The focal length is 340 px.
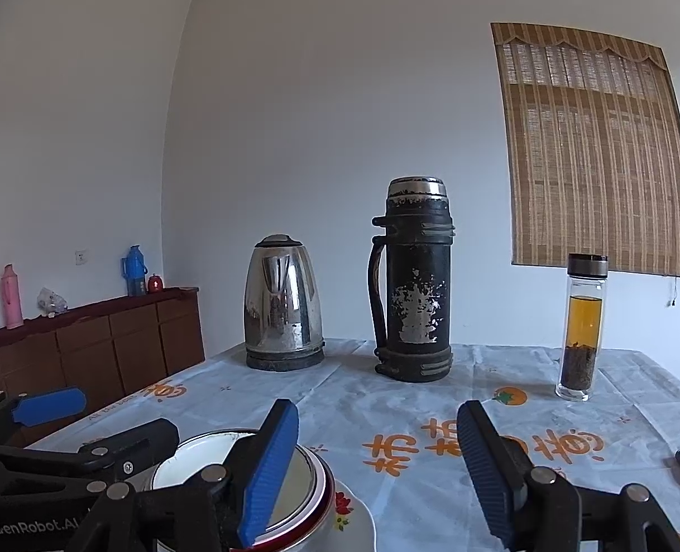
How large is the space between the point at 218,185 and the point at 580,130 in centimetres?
233.6

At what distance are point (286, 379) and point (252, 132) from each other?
204.8 centimetres

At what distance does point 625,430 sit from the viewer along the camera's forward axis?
28.4 cm

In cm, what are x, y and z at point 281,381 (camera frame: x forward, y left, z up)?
(55.5, 10.1, -17.5)

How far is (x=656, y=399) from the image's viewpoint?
0.332 metres

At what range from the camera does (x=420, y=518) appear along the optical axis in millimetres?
225

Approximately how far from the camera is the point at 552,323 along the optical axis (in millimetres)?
1551

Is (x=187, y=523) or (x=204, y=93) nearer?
(x=187, y=523)

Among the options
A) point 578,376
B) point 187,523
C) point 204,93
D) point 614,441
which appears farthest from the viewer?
point 204,93

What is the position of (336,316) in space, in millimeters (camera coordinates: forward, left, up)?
(2025, 22, -242)

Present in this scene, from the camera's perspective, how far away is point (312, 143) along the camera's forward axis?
1.989m

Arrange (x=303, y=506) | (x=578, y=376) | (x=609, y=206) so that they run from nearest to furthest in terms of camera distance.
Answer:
(x=303, y=506)
(x=578, y=376)
(x=609, y=206)

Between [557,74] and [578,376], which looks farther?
[557,74]

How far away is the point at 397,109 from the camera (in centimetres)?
177.0

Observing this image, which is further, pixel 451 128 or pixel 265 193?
pixel 265 193

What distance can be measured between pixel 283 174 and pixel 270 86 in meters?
0.693

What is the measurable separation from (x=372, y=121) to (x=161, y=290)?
182.1 cm

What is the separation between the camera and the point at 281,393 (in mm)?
505

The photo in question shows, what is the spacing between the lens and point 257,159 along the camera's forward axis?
2157 mm

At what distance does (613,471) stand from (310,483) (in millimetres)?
310

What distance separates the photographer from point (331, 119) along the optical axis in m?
1.927

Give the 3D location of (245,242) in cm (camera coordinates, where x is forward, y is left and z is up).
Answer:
(224.8, 63.7, 23.5)

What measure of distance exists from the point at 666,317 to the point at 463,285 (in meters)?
1.251
